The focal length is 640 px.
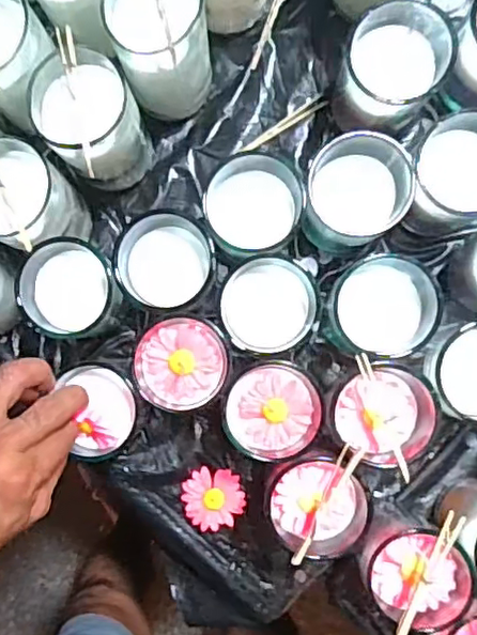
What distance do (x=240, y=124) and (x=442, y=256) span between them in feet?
0.644

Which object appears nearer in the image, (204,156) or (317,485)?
(317,485)

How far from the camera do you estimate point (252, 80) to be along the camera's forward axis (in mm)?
544

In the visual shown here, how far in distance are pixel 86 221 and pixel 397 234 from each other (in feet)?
0.832

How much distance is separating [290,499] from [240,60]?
35.6 centimetres

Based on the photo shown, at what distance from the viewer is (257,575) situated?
1.722 ft

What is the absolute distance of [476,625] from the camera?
0.457 m

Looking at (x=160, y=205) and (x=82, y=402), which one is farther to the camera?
(x=160, y=205)

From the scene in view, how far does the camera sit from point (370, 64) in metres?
0.523

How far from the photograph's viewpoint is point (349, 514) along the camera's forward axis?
0.460 metres

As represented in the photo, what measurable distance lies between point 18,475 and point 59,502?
91.3 cm

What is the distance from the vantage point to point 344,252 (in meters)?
0.541

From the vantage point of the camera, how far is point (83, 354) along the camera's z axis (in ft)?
1.786

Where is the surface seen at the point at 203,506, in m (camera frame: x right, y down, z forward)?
(-0.031, 0.158, 0.517)

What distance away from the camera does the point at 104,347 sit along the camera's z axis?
538mm

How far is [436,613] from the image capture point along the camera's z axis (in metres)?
0.456

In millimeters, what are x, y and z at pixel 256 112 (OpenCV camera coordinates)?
(11, -166, 545)

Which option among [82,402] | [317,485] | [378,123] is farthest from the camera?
[378,123]

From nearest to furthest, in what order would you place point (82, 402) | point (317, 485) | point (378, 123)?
point (82, 402), point (317, 485), point (378, 123)

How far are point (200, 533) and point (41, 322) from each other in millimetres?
225

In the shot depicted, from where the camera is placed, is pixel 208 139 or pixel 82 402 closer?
pixel 82 402

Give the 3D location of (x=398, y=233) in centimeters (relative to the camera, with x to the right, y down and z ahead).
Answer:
(12.5, -6.5, 54.0)

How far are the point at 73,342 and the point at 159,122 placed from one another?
0.658 feet
